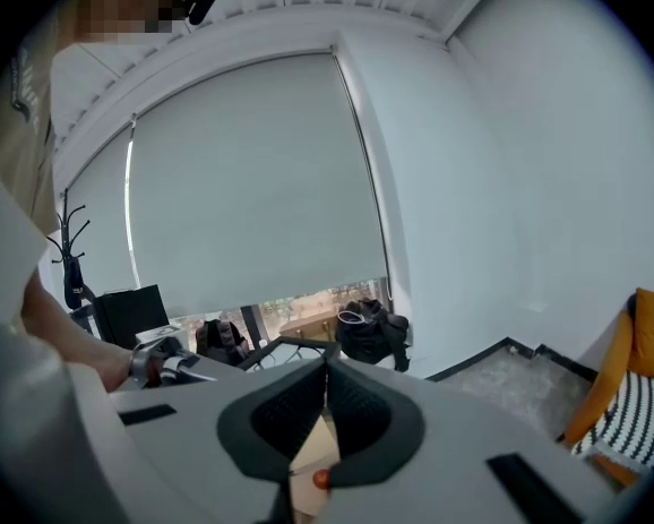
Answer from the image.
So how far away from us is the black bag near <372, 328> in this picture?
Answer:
Roughly 752 millimetres.
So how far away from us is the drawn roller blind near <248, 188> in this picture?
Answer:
Roughly 849 millimetres.
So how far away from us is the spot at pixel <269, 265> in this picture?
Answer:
Roughly 904 millimetres.
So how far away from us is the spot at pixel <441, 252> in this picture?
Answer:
Roughly 759 millimetres.
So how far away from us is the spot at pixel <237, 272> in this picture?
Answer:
Roughly 891 millimetres.
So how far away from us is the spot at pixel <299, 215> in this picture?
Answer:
Roughly 890 millimetres.
